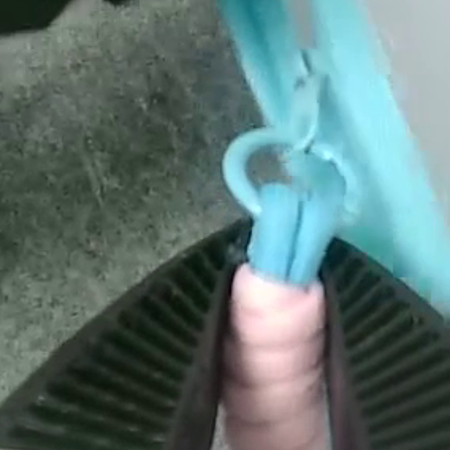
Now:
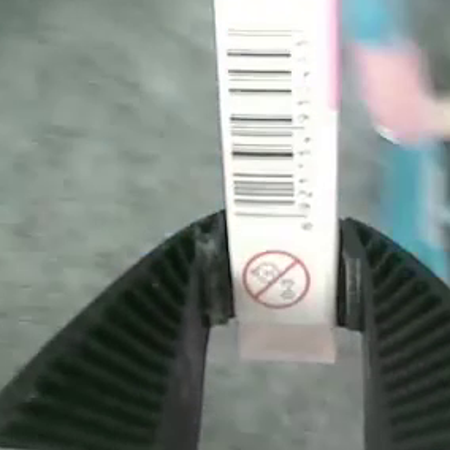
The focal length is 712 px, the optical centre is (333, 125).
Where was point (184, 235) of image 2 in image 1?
on the gripper
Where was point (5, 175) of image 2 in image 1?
hidden
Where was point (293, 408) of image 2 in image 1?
out of view
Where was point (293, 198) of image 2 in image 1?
out of view
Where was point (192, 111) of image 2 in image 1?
hidden
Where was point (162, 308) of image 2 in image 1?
on the gripper
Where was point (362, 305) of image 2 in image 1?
on the gripper
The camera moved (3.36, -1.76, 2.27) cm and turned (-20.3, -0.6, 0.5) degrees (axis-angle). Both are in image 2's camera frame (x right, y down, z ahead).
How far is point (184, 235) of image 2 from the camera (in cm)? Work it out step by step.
Match in image 1: it moves with the camera, so can't triangulate
Depth by eye ≈ 12.1 cm
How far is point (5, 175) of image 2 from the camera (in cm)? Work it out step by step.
Match in image 1: hidden, so can't triangulate
Depth by eye ≈ 22.0 cm
